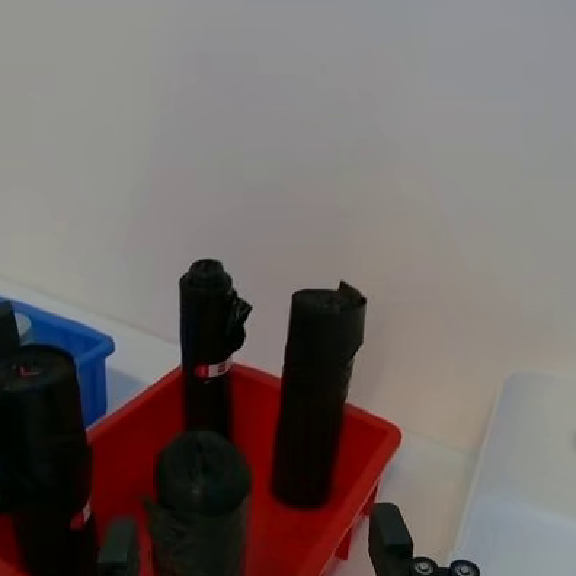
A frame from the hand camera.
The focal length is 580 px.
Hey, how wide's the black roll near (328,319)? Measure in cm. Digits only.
4.1
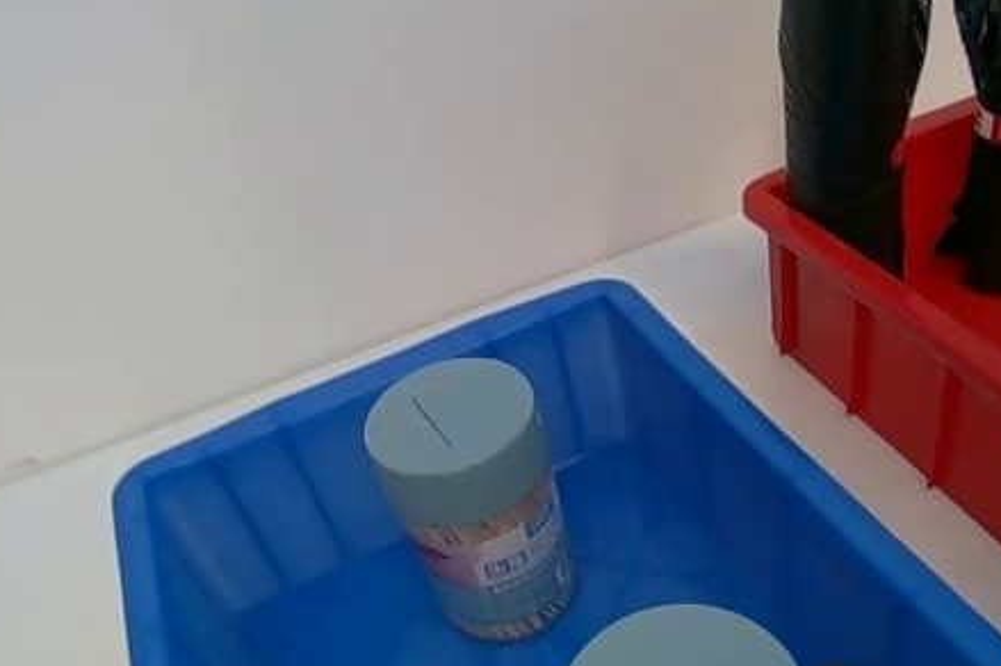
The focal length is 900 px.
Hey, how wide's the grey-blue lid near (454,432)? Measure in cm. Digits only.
4.5
